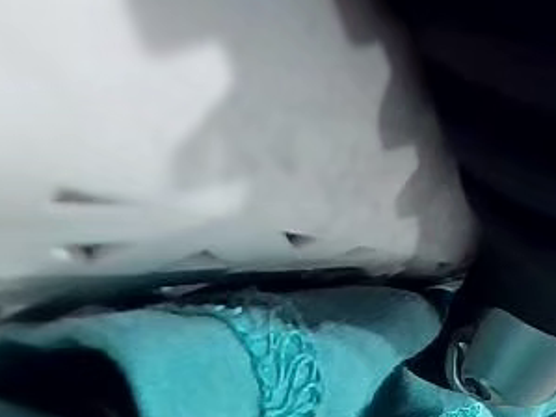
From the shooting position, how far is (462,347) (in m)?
0.09

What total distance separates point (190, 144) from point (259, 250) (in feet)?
0.05

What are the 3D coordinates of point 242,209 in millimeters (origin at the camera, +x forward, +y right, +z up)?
(62, -4, 0)

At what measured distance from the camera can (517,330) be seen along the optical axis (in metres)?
0.08

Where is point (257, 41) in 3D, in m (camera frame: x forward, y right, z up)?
(0.058, -0.002, 0.016)

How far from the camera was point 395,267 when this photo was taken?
0.262 ft

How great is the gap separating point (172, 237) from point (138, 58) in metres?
0.02

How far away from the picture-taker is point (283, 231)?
6.6cm

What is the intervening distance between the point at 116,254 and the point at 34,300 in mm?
10

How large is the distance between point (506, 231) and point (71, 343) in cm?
5.4

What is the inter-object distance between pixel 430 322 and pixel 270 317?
30 mm

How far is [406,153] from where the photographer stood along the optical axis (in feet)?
0.23

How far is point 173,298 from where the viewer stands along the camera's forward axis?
0.220ft

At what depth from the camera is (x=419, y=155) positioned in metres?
0.07

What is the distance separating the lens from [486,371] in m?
0.09

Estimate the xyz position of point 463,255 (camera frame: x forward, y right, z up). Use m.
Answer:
(0.083, 0.028, -0.007)

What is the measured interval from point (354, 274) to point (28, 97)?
4.5 centimetres

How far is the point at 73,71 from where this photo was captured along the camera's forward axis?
5.2 cm
